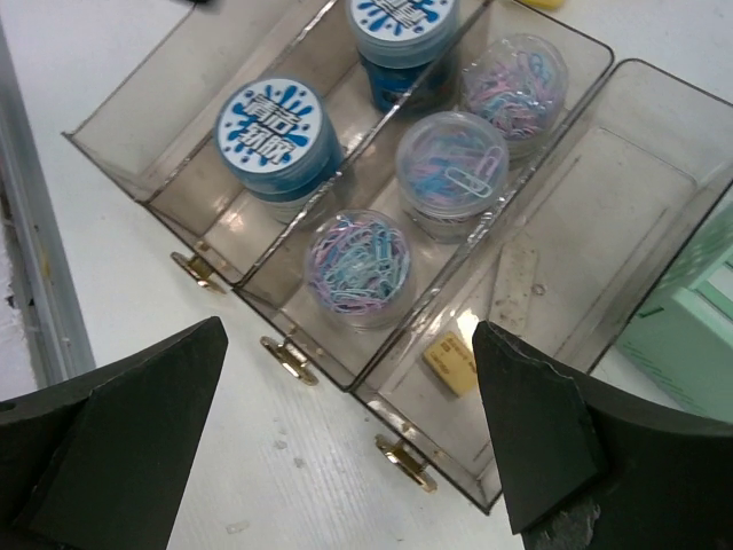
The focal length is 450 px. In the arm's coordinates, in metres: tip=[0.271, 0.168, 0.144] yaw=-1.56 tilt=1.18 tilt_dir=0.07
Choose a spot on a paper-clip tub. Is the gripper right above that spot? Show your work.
Paper-clip tub: at (357, 258)
Going straight down, the gripper lands at: (375, 357)
Offset right in the picture ≈ -0.009 m
Offset up in the picture ≈ 0.052 m
Picture right, in the arm's axes = (cos(yaw), sin(yaw)) = (cos(-1.56), sin(-1.56)) = (0.011, -1.000)
Picture up, in the arm's axes = (-sin(yaw), cos(yaw)) = (1.000, 0.011)
Move = offset right × picture right + offset up × picture up = -0.009 × (0.011, -1.000) + 0.052 × (1.000, 0.011) = (0.052, 0.010) m
Target = tip + move = (0.271, 0.168) + (0.052, 0.010) = (0.323, 0.178) m
Length of the move = √(0.052² + 0.010²) = 0.053 m
Lined up (within 0.02 m)? 0.053 ≥ 0.02, so no
